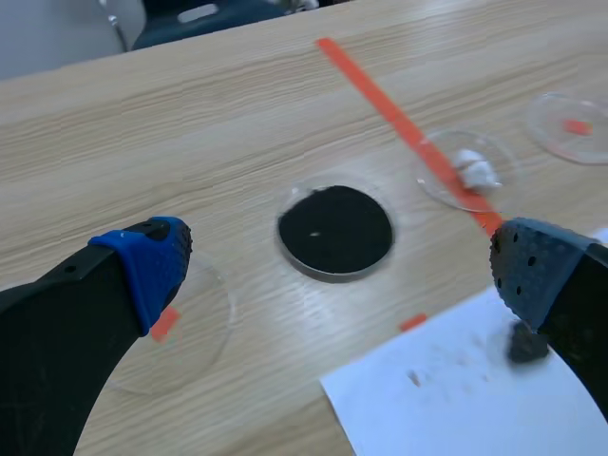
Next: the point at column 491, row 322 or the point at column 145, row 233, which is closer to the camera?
point at column 145, row 233
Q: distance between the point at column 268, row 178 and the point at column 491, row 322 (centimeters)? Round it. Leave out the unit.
19
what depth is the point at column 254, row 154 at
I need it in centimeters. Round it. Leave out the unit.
32
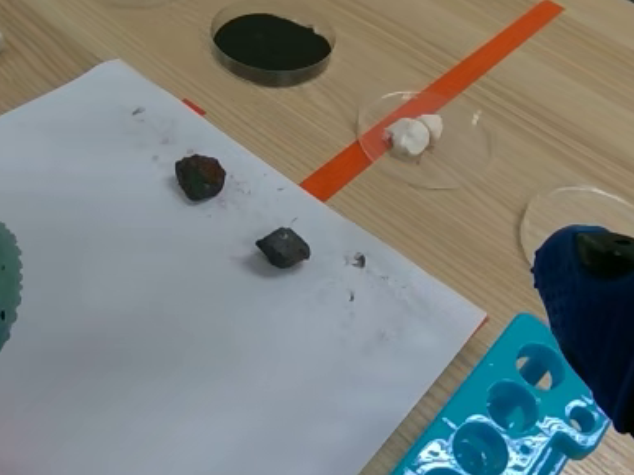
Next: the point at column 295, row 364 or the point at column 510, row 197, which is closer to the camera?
point at column 295, row 364
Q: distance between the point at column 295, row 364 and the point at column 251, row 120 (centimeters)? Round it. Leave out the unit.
18
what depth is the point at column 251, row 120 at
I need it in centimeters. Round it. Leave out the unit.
42
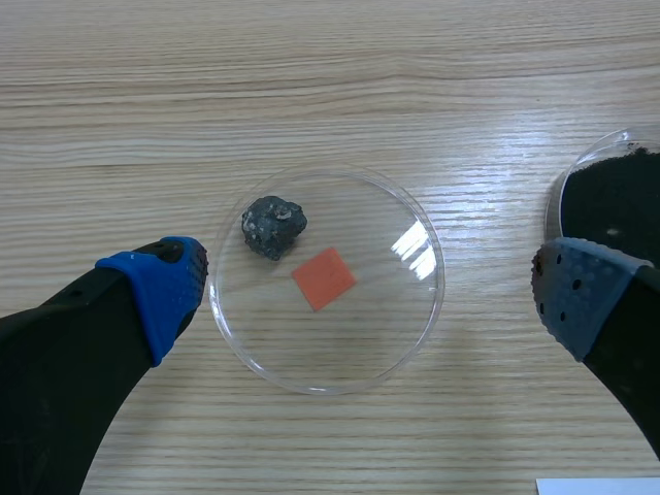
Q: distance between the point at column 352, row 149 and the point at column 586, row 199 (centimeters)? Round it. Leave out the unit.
10
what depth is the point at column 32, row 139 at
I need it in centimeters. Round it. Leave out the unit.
19
